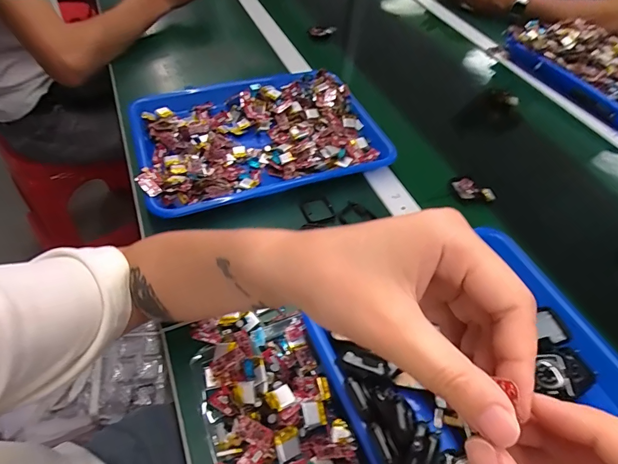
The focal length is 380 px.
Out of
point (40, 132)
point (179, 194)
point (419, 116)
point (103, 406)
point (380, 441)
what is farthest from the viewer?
point (419, 116)

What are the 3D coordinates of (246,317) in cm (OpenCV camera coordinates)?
(-6.2, 8.4, 37.7)

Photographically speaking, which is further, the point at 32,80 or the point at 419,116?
the point at 419,116

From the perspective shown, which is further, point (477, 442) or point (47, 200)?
point (47, 200)

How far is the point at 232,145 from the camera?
562 millimetres

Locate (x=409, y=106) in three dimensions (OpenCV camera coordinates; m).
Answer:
(0.406, -0.504, 1.542)

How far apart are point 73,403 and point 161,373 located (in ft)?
0.58

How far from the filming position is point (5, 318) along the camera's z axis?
8.82 inches

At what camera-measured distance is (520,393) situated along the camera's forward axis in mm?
136

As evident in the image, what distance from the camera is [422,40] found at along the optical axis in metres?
1.24

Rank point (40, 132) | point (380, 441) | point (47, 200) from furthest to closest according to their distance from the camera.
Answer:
1. point (47, 200)
2. point (40, 132)
3. point (380, 441)

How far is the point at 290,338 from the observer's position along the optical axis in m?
0.37

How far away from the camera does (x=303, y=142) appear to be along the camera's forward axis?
0.53 metres

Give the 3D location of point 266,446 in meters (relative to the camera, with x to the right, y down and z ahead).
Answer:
(-0.031, 0.158, 0.283)

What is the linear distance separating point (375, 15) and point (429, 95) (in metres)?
0.38

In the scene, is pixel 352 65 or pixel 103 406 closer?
pixel 103 406

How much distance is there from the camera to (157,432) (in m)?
0.47

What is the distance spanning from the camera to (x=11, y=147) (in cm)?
98.3

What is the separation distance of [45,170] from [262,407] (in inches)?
41.00

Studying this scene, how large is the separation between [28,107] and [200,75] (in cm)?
45.7

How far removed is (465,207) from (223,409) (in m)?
0.39

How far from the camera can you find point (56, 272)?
10.85 inches

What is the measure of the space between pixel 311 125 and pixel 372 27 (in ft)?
3.12
